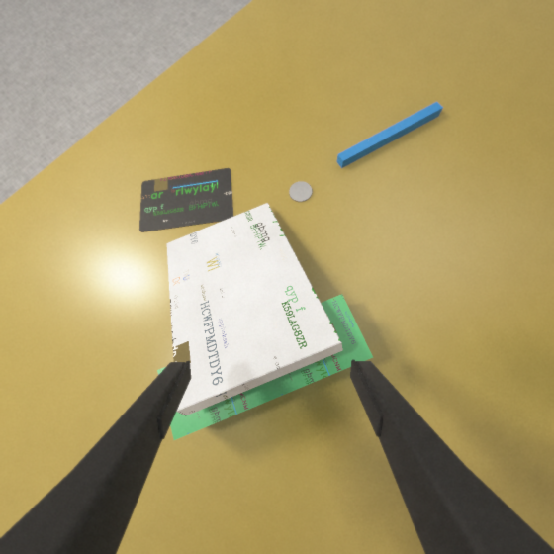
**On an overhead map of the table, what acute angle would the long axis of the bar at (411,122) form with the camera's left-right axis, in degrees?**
29

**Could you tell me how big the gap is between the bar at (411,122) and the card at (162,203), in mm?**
96

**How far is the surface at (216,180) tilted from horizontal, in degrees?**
0

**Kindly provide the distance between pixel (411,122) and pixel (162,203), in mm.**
231

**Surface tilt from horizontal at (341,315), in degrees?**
0

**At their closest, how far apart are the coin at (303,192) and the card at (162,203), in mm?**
50

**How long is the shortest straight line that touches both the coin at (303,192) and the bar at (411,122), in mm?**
33

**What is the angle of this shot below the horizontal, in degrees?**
72

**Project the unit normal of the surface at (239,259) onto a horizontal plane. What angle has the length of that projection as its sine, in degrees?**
23

